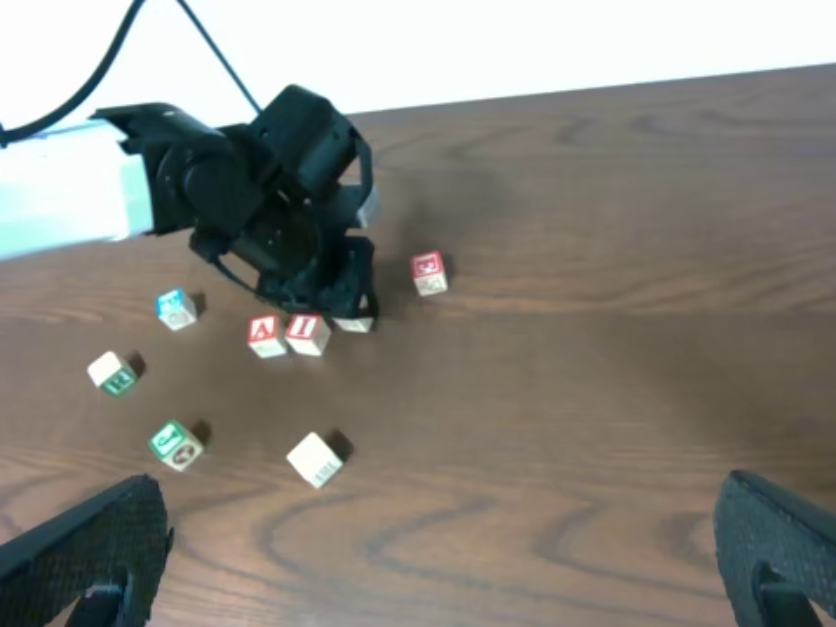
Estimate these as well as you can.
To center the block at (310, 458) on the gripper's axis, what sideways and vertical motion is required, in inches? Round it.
4 inches left / 10 inches down.

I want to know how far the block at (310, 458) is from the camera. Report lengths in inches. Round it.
~19 inches.

